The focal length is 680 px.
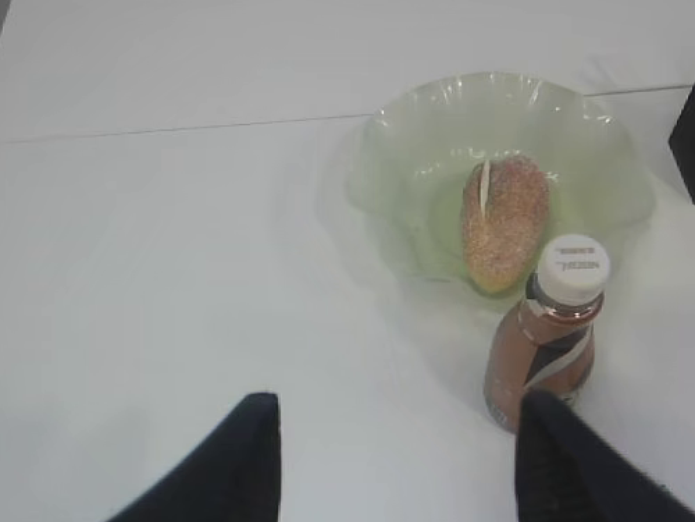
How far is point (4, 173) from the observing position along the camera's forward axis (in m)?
0.60

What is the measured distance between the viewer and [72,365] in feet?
1.60

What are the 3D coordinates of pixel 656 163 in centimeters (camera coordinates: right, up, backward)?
(25.5, 8.0, -55.3)

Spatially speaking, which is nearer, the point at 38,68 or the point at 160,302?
the point at 160,302

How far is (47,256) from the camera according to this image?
1.784ft

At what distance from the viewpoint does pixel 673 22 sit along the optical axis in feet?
2.13

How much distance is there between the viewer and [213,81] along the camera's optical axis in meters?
0.65

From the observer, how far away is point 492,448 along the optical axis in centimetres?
42.9

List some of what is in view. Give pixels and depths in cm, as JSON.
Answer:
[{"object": "bread", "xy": [502, 220], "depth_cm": 46.0}, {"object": "plate", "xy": [592, 173], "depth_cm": 51.9}, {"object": "bottle", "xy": [549, 331], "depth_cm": 33.7}]

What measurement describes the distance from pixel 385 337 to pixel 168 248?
0.19 m

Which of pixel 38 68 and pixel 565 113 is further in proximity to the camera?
pixel 38 68

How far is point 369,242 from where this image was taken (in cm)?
52.7

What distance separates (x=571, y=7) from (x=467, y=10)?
0.338 feet

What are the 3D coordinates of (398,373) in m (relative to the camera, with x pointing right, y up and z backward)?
(0.035, -0.077, -0.463)

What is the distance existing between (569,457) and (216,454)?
48mm

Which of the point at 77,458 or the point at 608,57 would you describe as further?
the point at 608,57

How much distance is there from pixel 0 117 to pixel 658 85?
59.1 centimetres

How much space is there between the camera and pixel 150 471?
44.0cm
